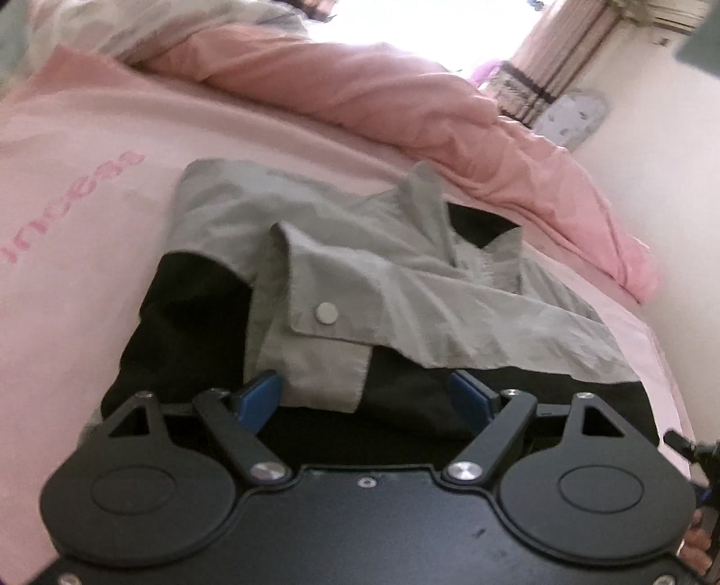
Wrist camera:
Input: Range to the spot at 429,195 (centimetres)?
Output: 33.2 centimetres.
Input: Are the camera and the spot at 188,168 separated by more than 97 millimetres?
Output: Yes.
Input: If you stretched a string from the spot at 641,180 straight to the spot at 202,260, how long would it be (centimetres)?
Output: 216.3 centimetres.
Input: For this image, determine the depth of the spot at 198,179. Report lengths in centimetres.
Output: 22.0 centimetres.
